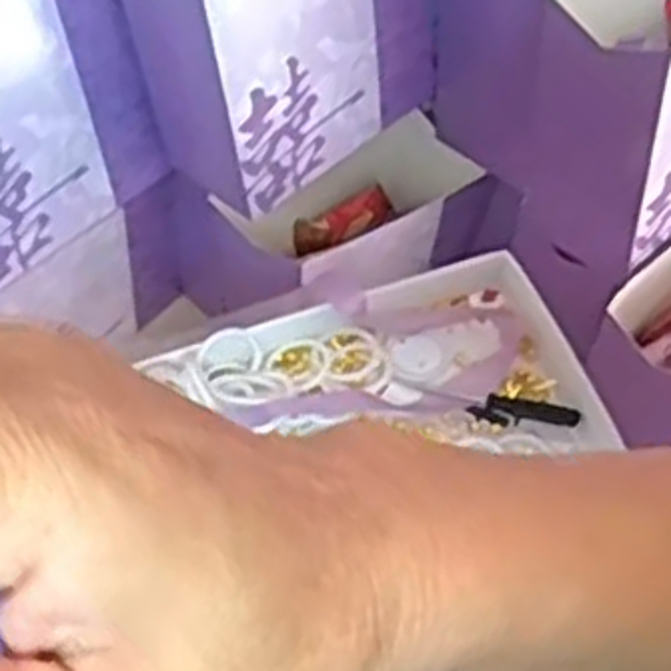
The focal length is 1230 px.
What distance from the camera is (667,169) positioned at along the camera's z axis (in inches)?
21.99

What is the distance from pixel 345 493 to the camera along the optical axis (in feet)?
0.70

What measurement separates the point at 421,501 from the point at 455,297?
0.40m

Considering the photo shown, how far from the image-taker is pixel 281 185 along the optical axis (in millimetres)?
615

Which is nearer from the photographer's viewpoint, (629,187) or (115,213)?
(629,187)

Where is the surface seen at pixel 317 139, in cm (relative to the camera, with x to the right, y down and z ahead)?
(-0.9, -9.8, 61.1)

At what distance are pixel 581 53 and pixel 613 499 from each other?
340mm

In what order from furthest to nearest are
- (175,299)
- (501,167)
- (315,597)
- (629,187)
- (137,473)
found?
(175,299)
(501,167)
(629,187)
(315,597)
(137,473)

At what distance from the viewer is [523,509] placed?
22.8cm

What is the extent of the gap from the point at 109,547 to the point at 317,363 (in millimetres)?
429

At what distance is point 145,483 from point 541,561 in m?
0.09

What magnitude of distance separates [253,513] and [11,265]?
469mm

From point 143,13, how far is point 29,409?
43.4cm

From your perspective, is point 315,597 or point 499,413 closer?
point 315,597

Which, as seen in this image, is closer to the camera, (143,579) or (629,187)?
(143,579)

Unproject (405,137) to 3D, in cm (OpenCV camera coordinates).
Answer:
(4.0, -11.3, 69.6)

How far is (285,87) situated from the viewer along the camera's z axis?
573 mm

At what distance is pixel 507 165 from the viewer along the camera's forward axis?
63.7 centimetres

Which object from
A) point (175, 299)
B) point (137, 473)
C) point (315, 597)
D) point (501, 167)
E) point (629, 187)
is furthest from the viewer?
point (175, 299)

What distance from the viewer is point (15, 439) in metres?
0.15

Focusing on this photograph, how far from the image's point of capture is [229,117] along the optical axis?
0.57 meters

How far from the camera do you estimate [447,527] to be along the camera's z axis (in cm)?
21.6

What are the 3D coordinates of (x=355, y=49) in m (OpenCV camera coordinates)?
(0.010, -0.136, 0.585)
